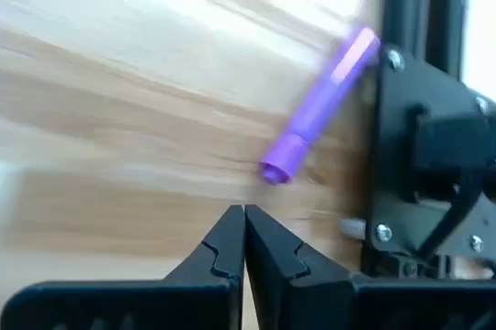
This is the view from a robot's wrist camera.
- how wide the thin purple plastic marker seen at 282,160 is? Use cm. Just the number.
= 1.8
